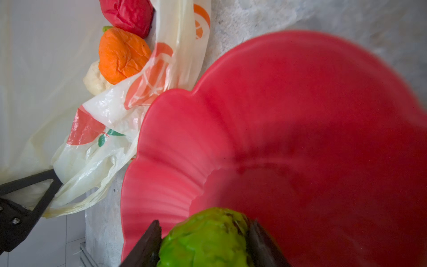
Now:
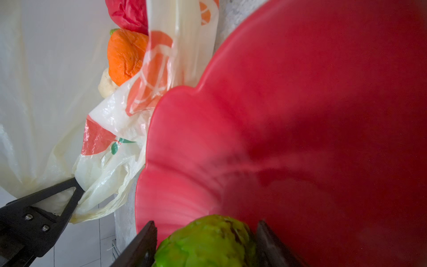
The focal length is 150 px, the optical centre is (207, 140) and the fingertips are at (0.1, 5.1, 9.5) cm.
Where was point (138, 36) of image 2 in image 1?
[132, 37]
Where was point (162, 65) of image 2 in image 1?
[162, 69]
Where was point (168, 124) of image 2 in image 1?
[162, 120]
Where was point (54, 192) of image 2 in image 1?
[28, 183]
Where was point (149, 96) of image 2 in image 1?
[148, 94]
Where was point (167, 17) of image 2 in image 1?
[171, 32]
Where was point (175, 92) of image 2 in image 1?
[172, 93]
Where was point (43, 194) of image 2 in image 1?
[16, 185]
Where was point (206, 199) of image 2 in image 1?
[192, 191]
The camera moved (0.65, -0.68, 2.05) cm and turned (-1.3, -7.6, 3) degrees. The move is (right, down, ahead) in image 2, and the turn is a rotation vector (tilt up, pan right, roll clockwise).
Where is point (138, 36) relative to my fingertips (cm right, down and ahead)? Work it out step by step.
Match in image 1: (132, 37)
Lens distortion: small
Corrected for the turn = (132, 37) rotated by (1.3, 7.6, -3) degrees = (150, 41)
Shift in x = 150 − 138 = 12 px
Pixels from centre = 150 − 207 = -57 px
Depth = (focal length × move right − pixels from centre × move ahead) / shift = (150 × 0.65 − (-57) × 2.05) / 12 = (97.5 − (-116.85)) / 12 = 214.35 / 12 = 17.9 cm
Right of the camera ≈ -8.2 cm
Down from the camera ≈ -11.6 cm
From the fingertips = (right, down, depth) − fingertips = (-8.2, -11.6, 17.9) − (0.1, 5.1, 9.5) = (-8.3, -16.7, 8.4) cm
Would the fingertips close on that exact spot? no
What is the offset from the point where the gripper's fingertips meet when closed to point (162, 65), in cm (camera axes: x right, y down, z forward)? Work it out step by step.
Match in image 1: (162, 69)
Lens distortion: small
Corrected for the turn = (162, 69) rotated by (1.3, 7.6, -3) degrees = (179, 69)
Shift in x = 179 − 162 = 17 px
Pixels from centre = 179 − 207 = -28 px
Depth = (focal length × move right − pixels from centre × move ahead) / shift = (150 × 0.65 − (-28) × 2.05) / 17 = (97.5 − (-57.4)) / 17 = 154.9 / 17 = 9.1 cm
Right of the camera ≈ -2.8 cm
Down from the camera ≈ -4.3 cm
From the fingertips = (right, down, depth) − fingertips = (-2.8, -4.3, 9.1) − (0.1, 5.1, 9.5) = (-2.9, -9.4, -0.4) cm
Would the fingertips close on that exact spot? no
